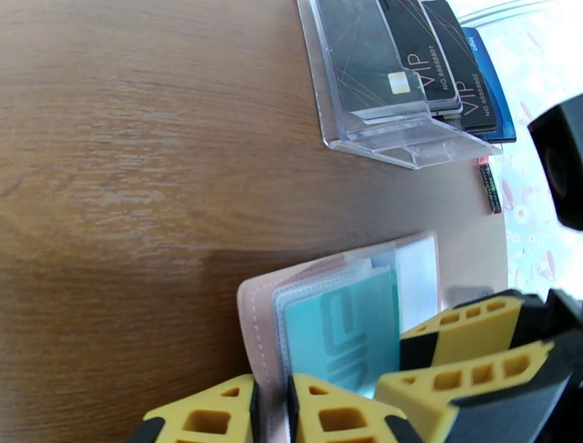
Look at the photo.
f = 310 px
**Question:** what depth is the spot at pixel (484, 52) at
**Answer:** It's roughly 13.6 cm from the lens.

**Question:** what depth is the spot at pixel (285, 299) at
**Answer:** It's roughly 9.2 cm from the lens.

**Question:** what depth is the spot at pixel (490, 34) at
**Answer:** It's roughly 45.4 cm from the lens.

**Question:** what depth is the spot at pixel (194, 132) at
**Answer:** It's roughly 8.9 cm from the lens.

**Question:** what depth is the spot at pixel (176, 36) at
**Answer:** It's roughly 8.5 cm from the lens.

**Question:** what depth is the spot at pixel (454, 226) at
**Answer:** It's roughly 22.2 cm from the lens.

